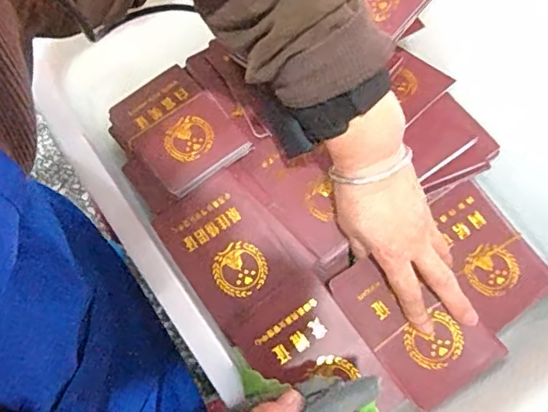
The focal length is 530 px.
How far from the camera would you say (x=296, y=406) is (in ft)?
1.029

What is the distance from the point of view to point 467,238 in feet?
1.690

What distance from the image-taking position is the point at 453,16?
0.526 meters

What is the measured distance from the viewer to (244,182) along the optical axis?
47.7 centimetres

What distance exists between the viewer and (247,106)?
513 mm

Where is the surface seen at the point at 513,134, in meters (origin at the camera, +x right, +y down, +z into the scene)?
(0.214, -0.063, 0.508)

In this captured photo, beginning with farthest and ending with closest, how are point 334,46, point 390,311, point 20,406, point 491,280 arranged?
1. point 491,280
2. point 390,311
3. point 334,46
4. point 20,406

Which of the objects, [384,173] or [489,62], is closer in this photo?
[384,173]

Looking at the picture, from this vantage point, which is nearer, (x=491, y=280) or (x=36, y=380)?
(x=36, y=380)

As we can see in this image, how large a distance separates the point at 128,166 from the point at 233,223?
0.372 ft

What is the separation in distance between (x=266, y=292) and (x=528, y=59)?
1.025ft

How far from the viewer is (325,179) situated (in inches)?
19.05

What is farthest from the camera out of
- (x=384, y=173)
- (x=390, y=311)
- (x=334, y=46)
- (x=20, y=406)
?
(x=390, y=311)

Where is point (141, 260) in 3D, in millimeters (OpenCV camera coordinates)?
(-95, 39, 367)

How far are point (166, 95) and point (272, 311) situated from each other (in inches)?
9.10

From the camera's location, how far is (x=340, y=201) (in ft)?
1.388

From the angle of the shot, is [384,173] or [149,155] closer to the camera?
[384,173]

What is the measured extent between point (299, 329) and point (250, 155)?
0.165 metres

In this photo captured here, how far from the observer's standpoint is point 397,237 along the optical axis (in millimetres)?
414

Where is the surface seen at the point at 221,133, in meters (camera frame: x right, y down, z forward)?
(-0.050, -0.067, 0.488)

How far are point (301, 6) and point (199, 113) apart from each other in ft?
0.662

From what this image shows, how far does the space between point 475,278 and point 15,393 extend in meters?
0.401

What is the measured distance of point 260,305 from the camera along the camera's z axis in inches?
17.31
